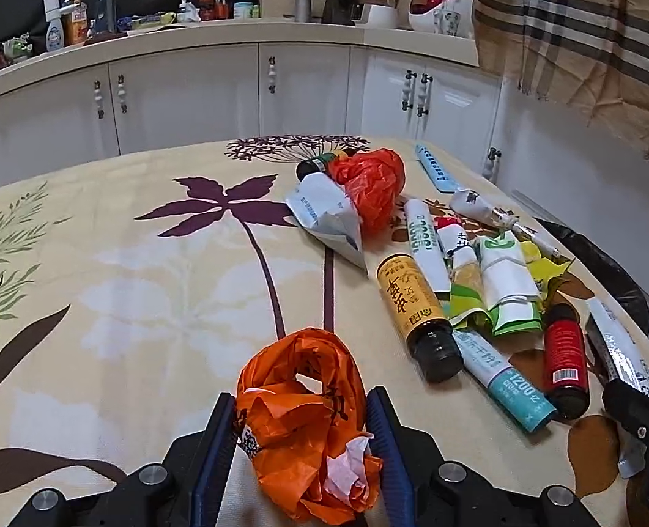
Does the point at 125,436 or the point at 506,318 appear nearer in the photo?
the point at 125,436

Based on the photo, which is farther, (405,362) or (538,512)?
(405,362)

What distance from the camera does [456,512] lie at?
58 millimetres

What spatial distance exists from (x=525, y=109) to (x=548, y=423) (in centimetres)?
68.0

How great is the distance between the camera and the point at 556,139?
571 mm

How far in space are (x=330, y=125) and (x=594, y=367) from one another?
3.848 feet

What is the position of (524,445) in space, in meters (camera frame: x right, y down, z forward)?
(0.089, 0.076, 0.132)

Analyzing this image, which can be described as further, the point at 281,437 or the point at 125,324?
the point at 125,324

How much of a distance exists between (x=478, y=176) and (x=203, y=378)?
352 mm

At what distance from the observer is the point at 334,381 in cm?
10.1

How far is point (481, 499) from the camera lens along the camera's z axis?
0.06 metres

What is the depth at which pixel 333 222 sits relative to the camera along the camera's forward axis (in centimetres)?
21.6

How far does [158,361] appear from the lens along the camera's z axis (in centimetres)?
15.9

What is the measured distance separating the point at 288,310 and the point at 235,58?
102.8 cm

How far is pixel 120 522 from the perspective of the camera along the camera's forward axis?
0.05 m

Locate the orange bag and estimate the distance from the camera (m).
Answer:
(309, 419), 0.093 m

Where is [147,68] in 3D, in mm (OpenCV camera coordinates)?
(-484, -571, 879)

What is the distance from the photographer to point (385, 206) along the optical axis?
0.820ft
